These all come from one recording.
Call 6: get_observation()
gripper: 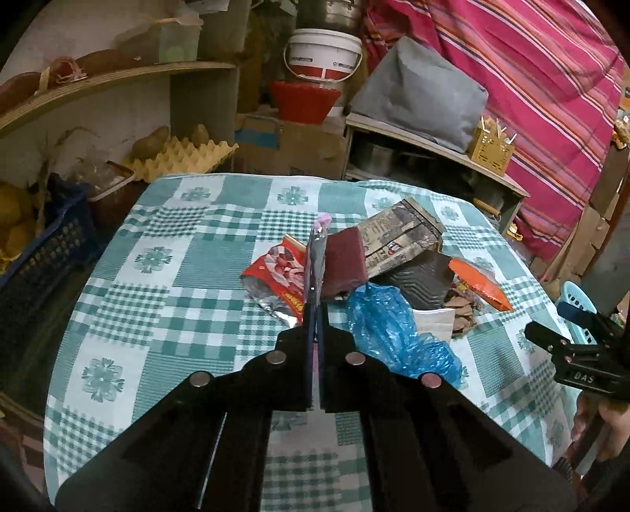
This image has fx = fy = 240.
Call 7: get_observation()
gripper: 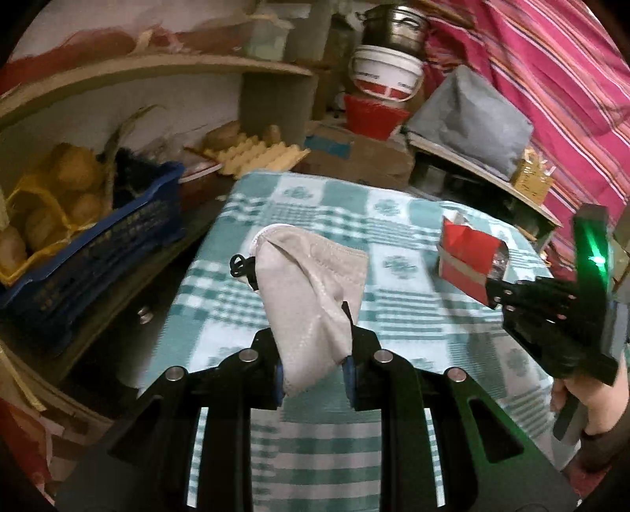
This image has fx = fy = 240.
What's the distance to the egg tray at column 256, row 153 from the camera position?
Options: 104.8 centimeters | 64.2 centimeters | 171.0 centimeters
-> 64.2 centimeters
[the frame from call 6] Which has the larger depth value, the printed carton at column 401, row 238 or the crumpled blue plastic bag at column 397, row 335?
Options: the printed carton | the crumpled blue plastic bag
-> the printed carton
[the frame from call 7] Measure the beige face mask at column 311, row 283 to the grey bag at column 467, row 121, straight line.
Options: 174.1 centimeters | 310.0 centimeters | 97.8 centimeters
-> 97.8 centimeters
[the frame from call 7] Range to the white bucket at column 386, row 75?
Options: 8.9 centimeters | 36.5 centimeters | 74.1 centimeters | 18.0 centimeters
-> 74.1 centimeters
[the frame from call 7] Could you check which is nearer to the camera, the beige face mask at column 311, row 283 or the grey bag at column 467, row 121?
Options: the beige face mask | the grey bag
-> the beige face mask
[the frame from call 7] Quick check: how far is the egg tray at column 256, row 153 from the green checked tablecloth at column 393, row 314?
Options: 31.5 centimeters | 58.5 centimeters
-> 58.5 centimeters
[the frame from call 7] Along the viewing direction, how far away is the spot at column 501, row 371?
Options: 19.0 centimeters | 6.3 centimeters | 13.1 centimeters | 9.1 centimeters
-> 19.0 centimeters
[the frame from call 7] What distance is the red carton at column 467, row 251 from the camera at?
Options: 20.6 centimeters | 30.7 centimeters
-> 20.6 centimeters
